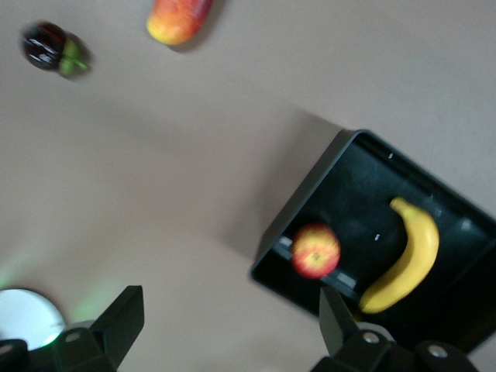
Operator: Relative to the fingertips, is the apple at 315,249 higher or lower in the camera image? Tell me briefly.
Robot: The apple at 315,249 is higher in the camera image.
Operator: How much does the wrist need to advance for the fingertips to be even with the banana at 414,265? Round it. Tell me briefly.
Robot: 11 in in the pointing direction.
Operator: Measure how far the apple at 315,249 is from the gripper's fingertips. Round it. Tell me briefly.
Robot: My estimate: 11 in.
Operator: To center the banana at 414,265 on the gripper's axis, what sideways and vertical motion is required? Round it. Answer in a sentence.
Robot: It's 10 in right and 3 in down in the gripper's frame.
